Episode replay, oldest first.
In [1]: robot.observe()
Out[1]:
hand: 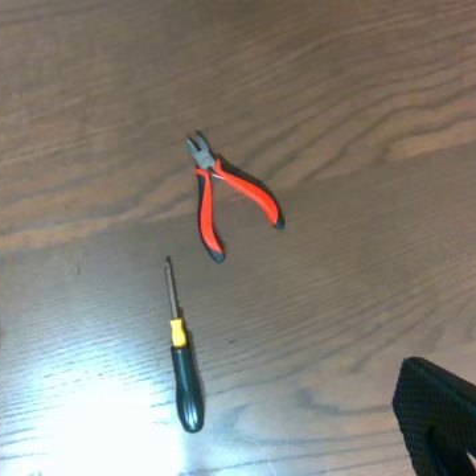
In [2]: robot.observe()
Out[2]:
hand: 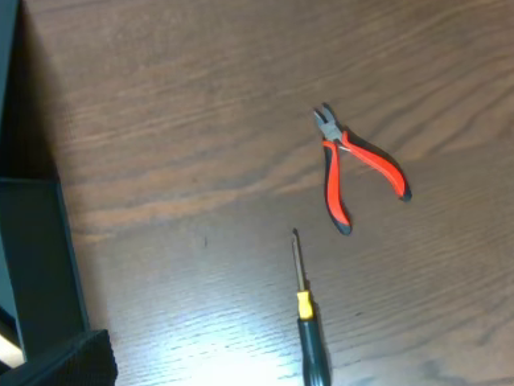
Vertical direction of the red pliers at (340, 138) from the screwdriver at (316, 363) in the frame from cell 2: up
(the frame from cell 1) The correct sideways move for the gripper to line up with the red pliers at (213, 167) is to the right.
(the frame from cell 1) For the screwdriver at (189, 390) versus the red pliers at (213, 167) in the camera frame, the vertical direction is down.
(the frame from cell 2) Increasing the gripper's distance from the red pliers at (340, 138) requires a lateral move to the left.
